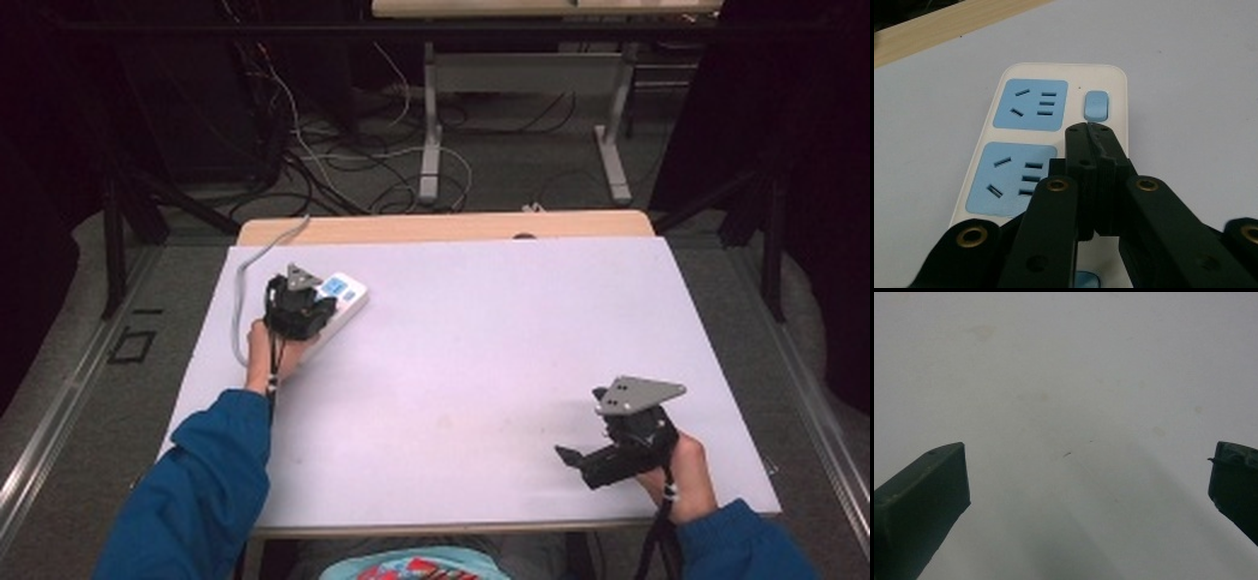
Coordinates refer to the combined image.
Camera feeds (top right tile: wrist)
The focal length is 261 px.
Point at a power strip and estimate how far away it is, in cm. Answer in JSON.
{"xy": [994, 149], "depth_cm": 12.0}
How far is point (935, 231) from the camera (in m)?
0.131
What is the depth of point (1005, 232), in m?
0.065
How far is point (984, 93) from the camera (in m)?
0.181
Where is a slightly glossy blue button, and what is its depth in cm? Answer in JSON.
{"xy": [1096, 106], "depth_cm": 12.7}
